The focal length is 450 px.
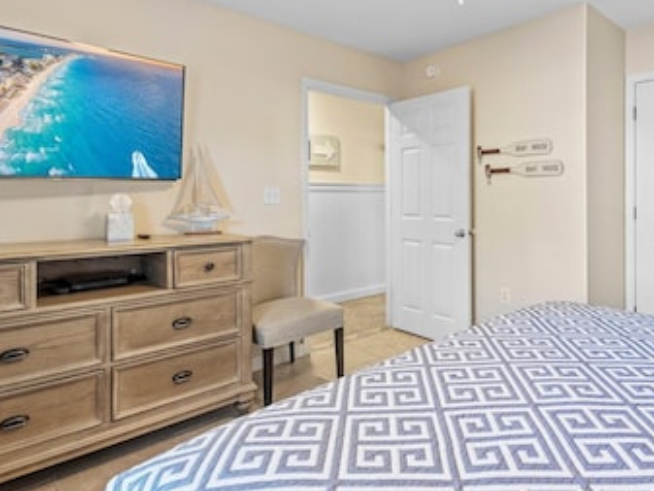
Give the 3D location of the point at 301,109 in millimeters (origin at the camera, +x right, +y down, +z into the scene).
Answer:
(-144, -1008, 3276)

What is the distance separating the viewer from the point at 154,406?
235 centimetres

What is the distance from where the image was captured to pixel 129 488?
3.17 feet

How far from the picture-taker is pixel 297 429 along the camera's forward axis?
1.01 m

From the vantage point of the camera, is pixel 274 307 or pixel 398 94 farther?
pixel 398 94

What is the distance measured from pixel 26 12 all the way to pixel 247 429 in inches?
95.4

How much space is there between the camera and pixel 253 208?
3.18 metres

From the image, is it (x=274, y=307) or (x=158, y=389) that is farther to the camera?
(x=274, y=307)

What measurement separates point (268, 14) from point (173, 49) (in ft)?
2.12

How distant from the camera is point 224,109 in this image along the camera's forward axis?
118 inches

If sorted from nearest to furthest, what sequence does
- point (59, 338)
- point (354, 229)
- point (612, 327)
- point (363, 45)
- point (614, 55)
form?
1. point (612, 327)
2. point (59, 338)
3. point (614, 55)
4. point (363, 45)
5. point (354, 229)

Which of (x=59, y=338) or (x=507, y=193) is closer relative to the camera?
(x=59, y=338)

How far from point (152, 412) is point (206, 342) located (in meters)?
0.36

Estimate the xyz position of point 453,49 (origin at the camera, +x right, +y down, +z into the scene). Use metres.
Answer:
(1.03, -1.58, 3.31)

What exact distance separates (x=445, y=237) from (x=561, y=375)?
2.40 m

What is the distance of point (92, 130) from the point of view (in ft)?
8.09

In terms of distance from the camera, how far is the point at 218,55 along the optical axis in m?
2.93

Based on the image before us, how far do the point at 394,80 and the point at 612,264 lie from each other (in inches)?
92.4

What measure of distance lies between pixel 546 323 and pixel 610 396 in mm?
586

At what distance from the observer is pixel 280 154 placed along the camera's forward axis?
3.24 m

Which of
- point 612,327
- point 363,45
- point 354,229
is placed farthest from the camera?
point 354,229

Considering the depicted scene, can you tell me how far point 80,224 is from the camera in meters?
2.67

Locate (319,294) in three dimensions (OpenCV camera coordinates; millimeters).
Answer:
(-5, 477, 4891)
